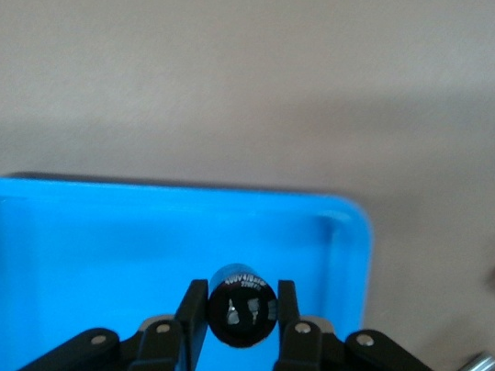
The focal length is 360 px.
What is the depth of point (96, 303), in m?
0.32
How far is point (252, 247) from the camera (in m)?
0.31
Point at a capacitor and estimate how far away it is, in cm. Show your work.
Location: (241, 301)
Opposite edges: (208, 306), (276, 306)
Span in the image = 276 − 208 = 68 px
Real span ≈ 2.8 cm
Distance = focal length × real span ÷ span in the image = 360 × 2.8 ÷ 68 = 14.8 cm
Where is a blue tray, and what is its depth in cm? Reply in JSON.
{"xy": [78, 257], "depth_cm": 30.8}
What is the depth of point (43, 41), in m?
0.27
